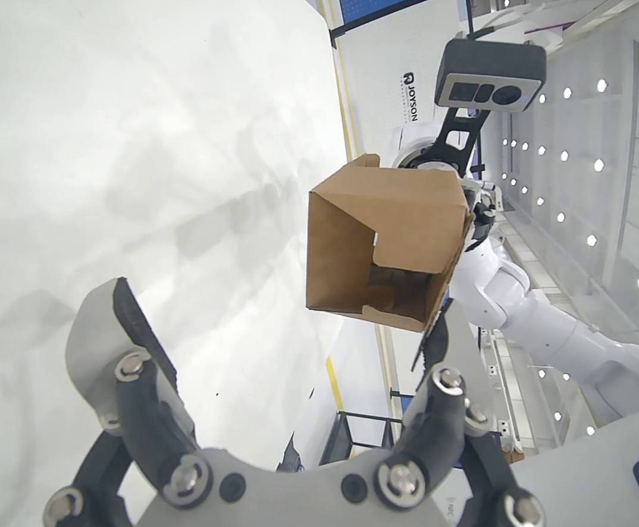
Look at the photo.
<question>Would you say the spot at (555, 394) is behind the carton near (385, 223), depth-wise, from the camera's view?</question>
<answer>yes</answer>
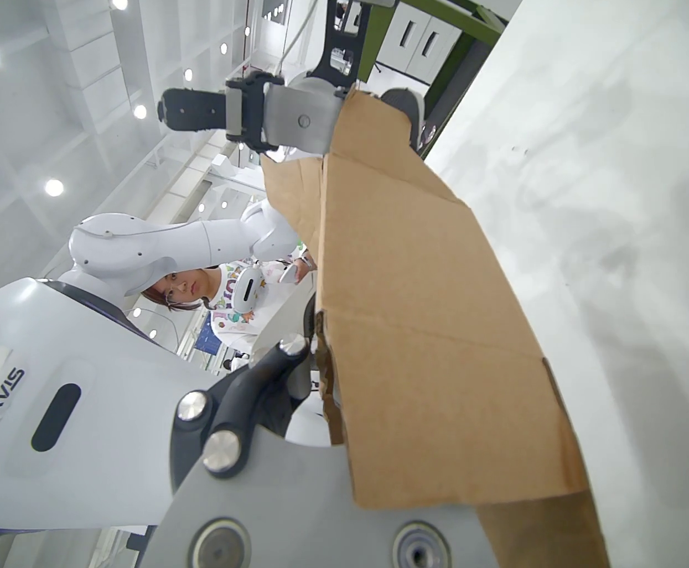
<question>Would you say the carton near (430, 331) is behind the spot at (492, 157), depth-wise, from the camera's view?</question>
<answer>no</answer>
